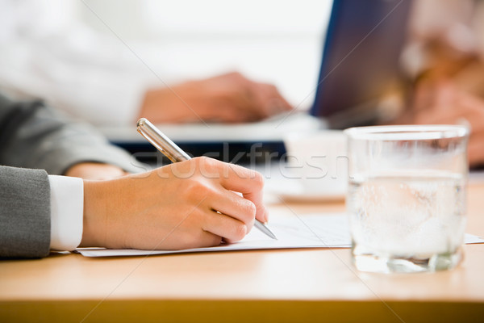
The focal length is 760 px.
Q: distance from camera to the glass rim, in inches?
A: About 18.9in.
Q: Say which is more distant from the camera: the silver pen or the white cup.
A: The white cup.
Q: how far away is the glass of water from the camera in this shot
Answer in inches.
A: About 18.3in.
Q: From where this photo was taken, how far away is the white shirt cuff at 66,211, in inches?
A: About 21.0in.
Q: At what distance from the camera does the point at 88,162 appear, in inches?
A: About 29.0in.
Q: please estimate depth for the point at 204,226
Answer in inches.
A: About 21.0in.
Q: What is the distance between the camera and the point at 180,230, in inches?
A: About 20.8in.
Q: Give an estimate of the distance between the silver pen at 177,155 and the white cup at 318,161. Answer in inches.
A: About 9.2in.
